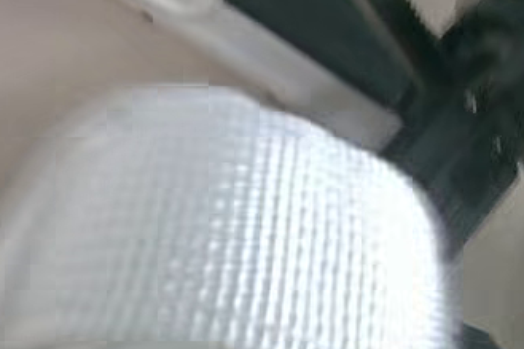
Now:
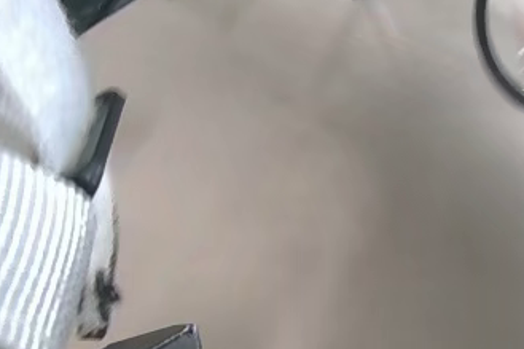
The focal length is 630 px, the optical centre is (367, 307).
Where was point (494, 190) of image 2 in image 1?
out of view
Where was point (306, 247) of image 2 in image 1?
out of view
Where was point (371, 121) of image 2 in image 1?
out of view
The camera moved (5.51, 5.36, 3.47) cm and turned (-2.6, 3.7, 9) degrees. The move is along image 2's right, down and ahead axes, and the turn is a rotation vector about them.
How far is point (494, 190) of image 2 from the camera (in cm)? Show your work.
Match in image 1: out of view, so can't triangulate
Depth ≈ 26.4 cm
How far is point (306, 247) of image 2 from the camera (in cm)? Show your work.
Match in image 1: out of view, so can't triangulate
Depth ≈ 19.2 cm
